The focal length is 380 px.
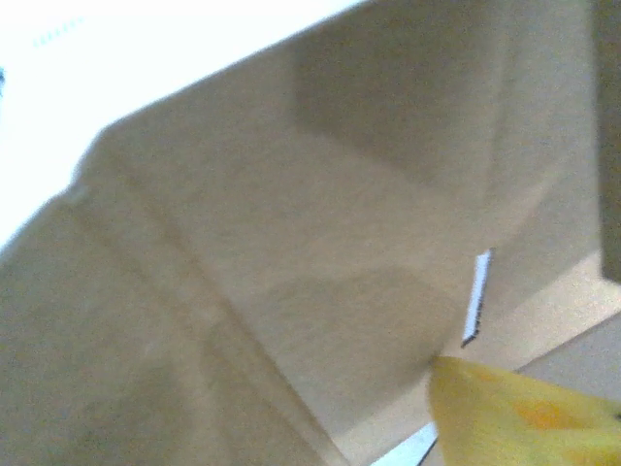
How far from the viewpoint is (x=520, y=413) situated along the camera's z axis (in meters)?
0.067

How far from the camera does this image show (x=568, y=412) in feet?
0.220

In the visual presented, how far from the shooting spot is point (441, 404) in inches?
3.44

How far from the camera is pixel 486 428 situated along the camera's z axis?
68 millimetres

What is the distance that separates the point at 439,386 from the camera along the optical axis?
0.293 feet

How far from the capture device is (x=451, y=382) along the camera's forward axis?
8.3 cm

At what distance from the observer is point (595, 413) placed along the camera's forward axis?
2.55 inches
